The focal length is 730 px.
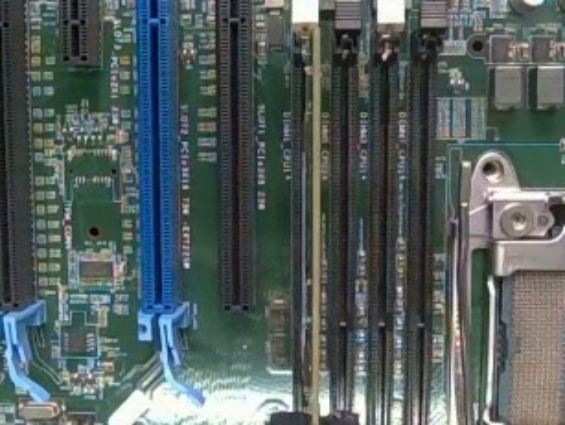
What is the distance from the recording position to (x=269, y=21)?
0.189 metres

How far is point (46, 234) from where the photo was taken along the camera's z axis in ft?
0.651

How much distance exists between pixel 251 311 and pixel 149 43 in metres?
0.076

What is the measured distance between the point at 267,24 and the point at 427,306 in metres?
0.086

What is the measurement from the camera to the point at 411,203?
0.192 meters

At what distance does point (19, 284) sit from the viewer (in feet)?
0.644

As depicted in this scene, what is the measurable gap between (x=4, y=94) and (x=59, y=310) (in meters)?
0.061

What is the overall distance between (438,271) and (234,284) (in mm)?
54

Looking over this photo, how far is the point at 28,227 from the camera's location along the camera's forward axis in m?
0.197

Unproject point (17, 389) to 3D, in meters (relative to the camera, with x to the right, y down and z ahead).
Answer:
(-0.075, 0.050, 0.204)

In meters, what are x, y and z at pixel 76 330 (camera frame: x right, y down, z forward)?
(-0.057, 0.033, 0.201)

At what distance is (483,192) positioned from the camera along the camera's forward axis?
191mm

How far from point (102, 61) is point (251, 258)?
6.6cm

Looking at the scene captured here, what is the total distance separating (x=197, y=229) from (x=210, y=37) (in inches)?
2.02

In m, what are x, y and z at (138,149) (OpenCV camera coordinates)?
(-0.039, -0.017, 0.195)

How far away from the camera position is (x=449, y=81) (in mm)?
190

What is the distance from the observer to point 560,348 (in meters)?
0.194

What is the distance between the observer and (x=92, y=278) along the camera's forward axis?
19.9 centimetres
